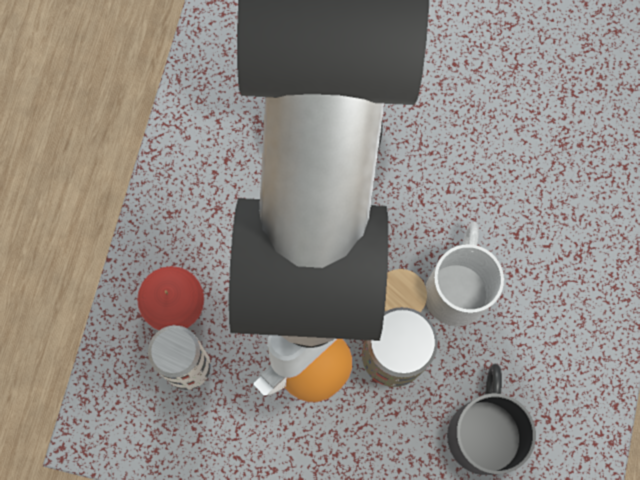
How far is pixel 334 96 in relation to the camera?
2.171 ft

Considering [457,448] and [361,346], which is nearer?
[457,448]

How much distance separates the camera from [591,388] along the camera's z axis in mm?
1162

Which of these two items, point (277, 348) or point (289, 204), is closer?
point (289, 204)

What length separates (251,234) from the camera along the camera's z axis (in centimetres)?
75.5

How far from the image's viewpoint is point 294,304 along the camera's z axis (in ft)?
2.480

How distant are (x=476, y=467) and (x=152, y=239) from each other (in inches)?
17.83

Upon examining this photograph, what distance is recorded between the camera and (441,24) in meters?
1.269

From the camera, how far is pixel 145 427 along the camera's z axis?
1.142 m

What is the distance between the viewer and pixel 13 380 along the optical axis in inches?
78.47

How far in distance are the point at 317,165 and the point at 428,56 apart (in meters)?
0.606

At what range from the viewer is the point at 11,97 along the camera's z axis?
7.010 ft

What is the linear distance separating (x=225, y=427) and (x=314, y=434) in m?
0.101

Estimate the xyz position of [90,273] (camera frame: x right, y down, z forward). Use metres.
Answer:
(-0.464, 0.068, 2.048)

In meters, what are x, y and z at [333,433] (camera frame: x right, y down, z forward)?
(0.015, 0.218, 1.144)

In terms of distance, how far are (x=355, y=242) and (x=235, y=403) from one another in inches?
17.85

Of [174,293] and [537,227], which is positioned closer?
[174,293]
